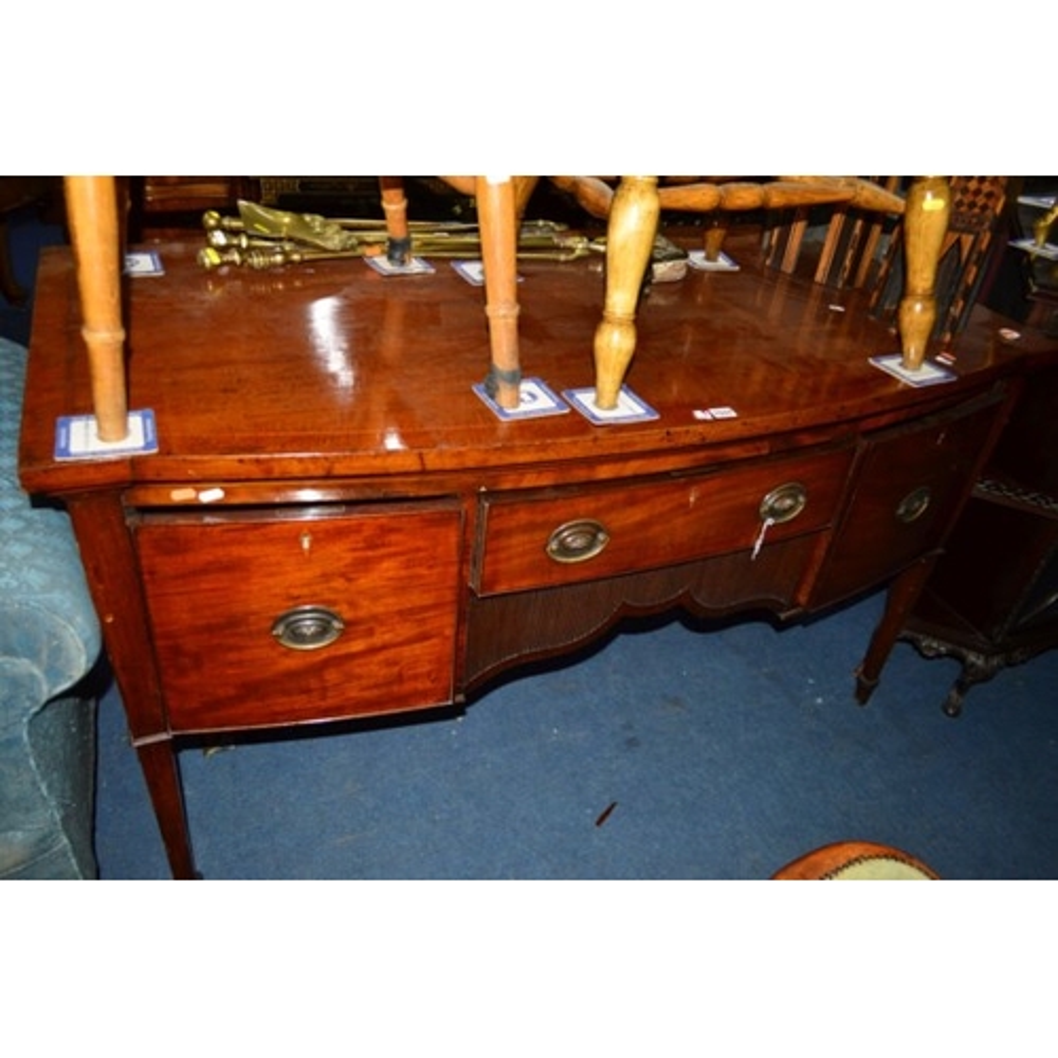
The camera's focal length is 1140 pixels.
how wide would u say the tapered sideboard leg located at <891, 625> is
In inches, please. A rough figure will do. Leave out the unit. 2
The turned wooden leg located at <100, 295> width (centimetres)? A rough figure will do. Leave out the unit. 4
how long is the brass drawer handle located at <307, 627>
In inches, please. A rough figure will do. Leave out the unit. 4
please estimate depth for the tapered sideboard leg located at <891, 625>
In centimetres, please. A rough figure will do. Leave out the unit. 233
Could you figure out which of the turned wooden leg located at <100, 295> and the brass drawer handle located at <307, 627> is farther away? brass drawer handle
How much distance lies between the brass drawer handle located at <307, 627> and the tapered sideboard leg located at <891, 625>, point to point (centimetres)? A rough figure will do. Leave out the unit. 137
